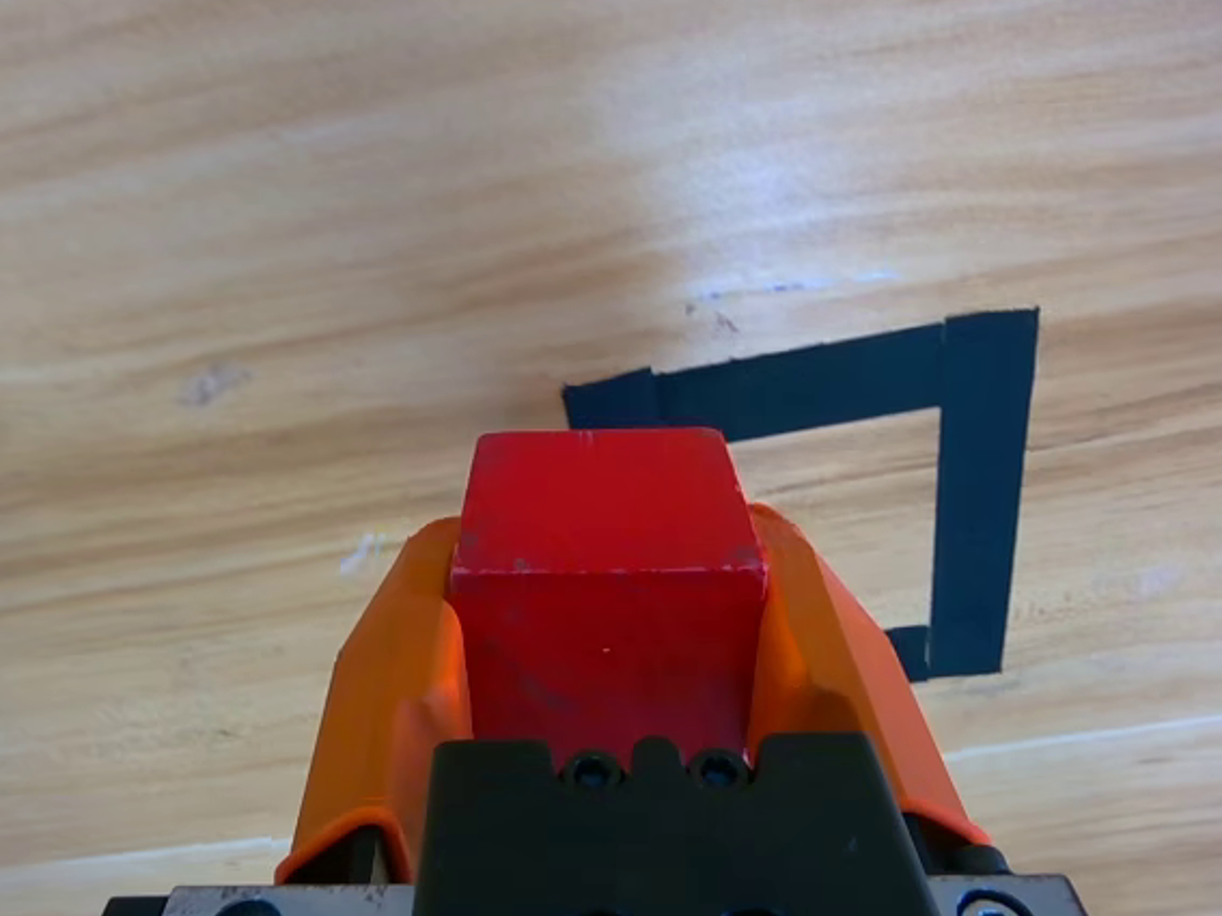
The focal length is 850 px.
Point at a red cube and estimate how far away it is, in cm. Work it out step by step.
Location: (606, 574)
Opposite edges: (451, 600), (766, 591)
Size in pixels = √((766 - 451)² + (600 - 591)²) = 315 px
Real size ≈ 4.0 cm
Distance from the camera = focal length × real size / size in pixels = 850 × 4.0 / 315 = 10.8 cm
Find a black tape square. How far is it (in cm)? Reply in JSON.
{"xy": [977, 492], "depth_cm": 20.1}
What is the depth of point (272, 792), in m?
0.253
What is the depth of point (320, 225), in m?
0.172
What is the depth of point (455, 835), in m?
0.066
